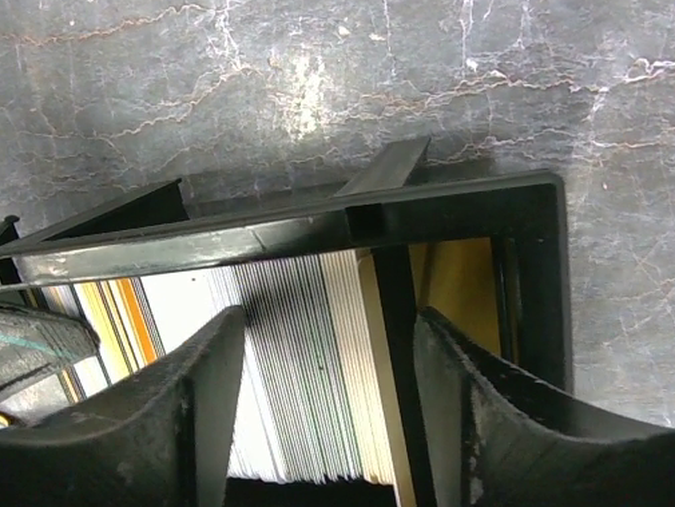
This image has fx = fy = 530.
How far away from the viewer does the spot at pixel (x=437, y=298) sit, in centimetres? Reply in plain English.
It's 15 cm away.
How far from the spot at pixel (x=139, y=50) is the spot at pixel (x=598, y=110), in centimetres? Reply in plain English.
Approximately 15 cm.
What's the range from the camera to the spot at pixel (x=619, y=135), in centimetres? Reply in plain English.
15 cm from the camera.
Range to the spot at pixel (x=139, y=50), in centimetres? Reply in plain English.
The spot at pixel (x=139, y=50) sits about 19 cm away.
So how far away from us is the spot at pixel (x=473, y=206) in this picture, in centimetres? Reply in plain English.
Roughly 10 cm.
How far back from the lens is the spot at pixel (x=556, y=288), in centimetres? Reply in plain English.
Depth: 10 cm.
